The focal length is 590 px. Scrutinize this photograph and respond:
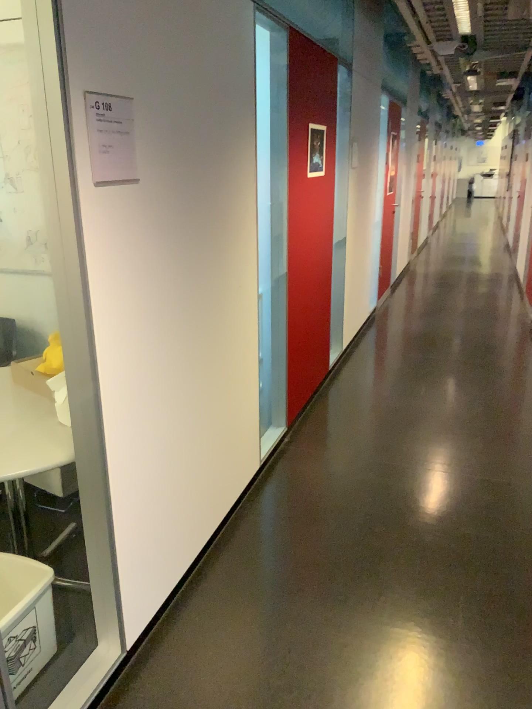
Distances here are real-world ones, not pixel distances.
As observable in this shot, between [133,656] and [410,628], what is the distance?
0.93 meters

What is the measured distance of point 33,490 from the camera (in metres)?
2.73

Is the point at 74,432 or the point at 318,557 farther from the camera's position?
the point at 318,557

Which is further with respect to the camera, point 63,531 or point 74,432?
point 63,531

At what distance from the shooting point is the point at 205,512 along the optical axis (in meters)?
2.38

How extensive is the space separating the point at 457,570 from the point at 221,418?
111 centimetres

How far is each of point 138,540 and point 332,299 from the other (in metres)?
2.68

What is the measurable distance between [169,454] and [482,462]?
1884 mm

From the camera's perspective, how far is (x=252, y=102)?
100 inches

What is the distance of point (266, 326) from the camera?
122 inches

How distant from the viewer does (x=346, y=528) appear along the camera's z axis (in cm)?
258

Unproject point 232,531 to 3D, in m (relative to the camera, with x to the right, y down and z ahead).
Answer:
(-0.14, 0.81, 2.59)

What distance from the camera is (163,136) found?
5.85ft

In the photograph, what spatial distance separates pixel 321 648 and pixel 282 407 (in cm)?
159

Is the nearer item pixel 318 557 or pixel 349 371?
pixel 318 557

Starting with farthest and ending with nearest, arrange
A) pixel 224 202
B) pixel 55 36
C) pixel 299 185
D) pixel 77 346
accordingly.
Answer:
pixel 299 185 > pixel 224 202 > pixel 77 346 > pixel 55 36

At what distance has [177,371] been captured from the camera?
2.02 meters

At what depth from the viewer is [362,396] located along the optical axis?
4047 millimetres

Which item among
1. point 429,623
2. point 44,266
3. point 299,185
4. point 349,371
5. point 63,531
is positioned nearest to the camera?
point 429,623

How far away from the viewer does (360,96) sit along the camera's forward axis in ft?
15.9

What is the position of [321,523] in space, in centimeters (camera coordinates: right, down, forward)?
(25, 79, 263)

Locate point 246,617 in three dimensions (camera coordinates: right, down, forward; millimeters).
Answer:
(-65, 959, 2086)

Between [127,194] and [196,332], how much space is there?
25.2 inches
